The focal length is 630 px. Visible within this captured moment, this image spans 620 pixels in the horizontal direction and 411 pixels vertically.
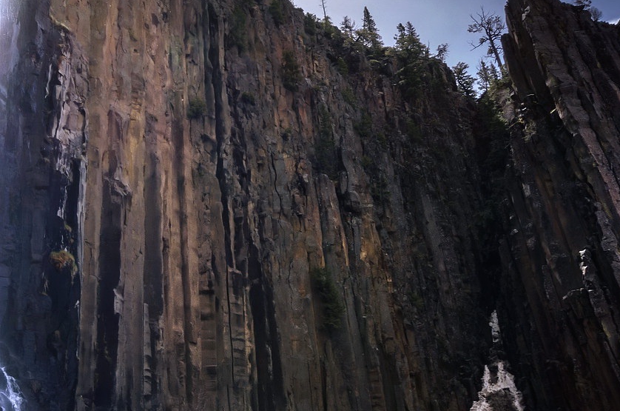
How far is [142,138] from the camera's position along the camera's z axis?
23546mm

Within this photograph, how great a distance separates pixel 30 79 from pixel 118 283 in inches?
289

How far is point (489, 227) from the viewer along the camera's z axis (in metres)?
40.2

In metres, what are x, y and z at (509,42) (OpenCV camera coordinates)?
(11.25, -9.76, 39.32)

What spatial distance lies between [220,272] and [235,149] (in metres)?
6.05

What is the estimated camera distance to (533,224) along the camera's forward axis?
35.8m

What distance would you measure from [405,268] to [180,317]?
16.4 meters

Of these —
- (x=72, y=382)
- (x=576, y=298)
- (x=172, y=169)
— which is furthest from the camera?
(x=576, y=298)

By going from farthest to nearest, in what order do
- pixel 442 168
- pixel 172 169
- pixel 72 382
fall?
pixel 442 168 > pixel 172 169 > pixel 72 382

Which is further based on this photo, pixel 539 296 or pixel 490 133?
pixel 490 133

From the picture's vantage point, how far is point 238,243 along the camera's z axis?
27.4 metres

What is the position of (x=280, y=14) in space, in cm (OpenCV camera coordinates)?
(-178, -1107, 3584)

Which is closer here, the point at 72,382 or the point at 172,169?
the point at 72,382

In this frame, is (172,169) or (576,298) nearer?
(172,169)

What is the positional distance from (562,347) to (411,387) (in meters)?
6.95

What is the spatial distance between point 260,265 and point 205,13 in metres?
12.3

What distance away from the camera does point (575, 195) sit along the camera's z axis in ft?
112

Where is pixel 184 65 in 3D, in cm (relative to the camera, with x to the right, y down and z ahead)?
(-566, -629, 2734)

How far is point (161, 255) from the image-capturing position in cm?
2312

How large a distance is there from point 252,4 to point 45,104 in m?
17.9

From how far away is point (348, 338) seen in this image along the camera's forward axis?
31.1m

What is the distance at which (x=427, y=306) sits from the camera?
36.6 metres

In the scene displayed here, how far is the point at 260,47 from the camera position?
33.3 m
